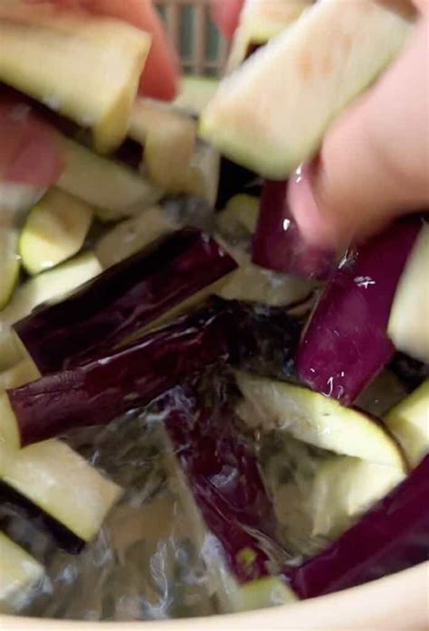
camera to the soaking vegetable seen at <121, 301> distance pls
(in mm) 346 millimetres.
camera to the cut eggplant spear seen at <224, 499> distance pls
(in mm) 335 millimetres.
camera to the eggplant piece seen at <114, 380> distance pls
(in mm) 332 millimetres.
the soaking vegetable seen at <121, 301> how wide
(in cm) 1.7 centimetres.
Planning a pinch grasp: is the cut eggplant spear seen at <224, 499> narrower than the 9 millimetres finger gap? No.
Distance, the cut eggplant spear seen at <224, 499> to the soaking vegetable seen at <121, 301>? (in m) 0.057 metres.
